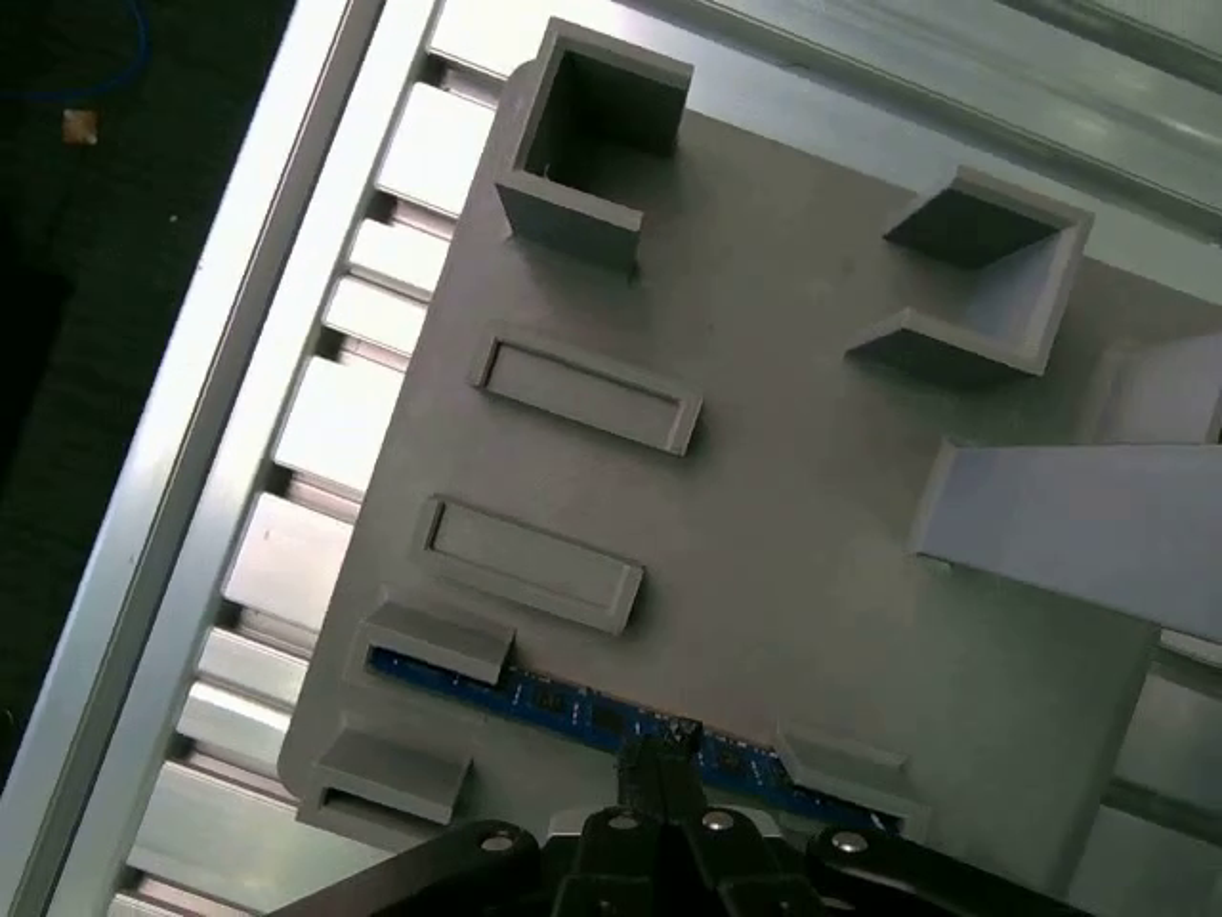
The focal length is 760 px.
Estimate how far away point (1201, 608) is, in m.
0.109
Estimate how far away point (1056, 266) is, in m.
0.165
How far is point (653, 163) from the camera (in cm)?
20.0
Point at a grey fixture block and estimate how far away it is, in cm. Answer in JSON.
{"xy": [621, 400], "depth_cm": 19.1}
